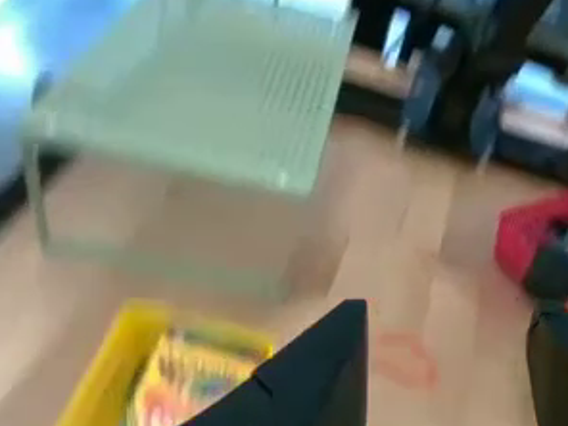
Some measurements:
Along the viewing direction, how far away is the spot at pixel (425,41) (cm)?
Approximately 94.5 centimetres.
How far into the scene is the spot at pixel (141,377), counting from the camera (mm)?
The depth is 450 millimetres.
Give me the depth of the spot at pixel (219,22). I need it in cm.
58.5 centimetres.
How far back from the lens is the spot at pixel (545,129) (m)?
Roughly 0.798 metres from the viewpoint.
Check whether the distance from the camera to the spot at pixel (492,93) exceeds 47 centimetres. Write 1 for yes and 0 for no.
1
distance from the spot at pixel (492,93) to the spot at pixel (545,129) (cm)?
Roughly 12.0 centimetres.
